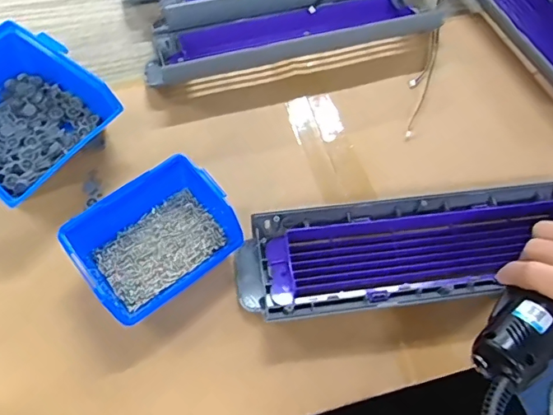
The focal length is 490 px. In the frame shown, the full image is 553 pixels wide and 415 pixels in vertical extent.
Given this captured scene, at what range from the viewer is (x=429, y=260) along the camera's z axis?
38.5 cm

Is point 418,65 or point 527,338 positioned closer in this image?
point 527,338

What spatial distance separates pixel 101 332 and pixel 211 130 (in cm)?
19.1

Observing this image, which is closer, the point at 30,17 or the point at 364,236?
the point at 364,236

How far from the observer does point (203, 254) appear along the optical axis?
371 millimetres

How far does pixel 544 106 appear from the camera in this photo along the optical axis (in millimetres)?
483

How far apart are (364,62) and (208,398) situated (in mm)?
335

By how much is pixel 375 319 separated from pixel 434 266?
0.202 ft

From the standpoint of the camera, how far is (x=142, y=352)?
1.164 ft

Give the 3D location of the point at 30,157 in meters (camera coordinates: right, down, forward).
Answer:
(-0.204, -0.042, 0.407)

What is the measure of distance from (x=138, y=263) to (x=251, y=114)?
0.17 meters

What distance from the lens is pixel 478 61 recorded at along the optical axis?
19.79 inches

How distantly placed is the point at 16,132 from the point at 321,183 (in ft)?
0.89

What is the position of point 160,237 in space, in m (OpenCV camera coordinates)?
(-0.089, 0.023, 0.376)

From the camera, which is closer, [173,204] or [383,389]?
[383,389]

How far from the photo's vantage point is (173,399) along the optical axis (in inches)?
13.61

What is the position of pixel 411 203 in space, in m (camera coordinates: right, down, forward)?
(0.107, -0.003, 0.389)

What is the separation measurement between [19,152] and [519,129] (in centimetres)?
46.2

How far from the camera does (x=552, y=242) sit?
324 mm

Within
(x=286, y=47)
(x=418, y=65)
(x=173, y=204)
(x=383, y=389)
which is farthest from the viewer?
(x=418, y=65)

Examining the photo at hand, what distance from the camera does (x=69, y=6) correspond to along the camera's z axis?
519mm

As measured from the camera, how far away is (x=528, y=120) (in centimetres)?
48.2

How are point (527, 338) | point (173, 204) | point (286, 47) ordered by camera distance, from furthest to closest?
point (286, 47) → point (173, 204) → point (527, 338)
